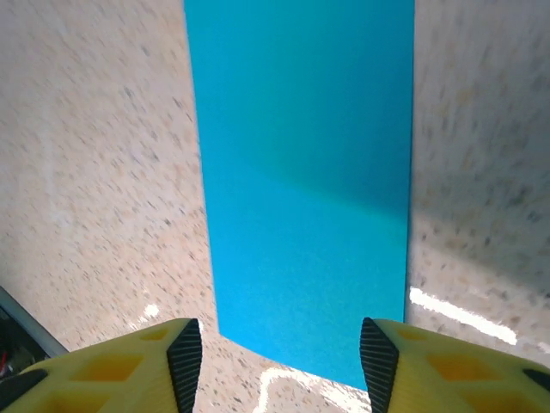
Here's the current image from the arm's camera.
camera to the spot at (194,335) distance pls 8.6 centimetres from the camera.
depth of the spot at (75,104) That's 21.6 centimetres.
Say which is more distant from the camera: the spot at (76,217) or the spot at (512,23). The spot at (76,217) sits farther back.
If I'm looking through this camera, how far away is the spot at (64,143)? Its depth is about 23.6 centimetres.
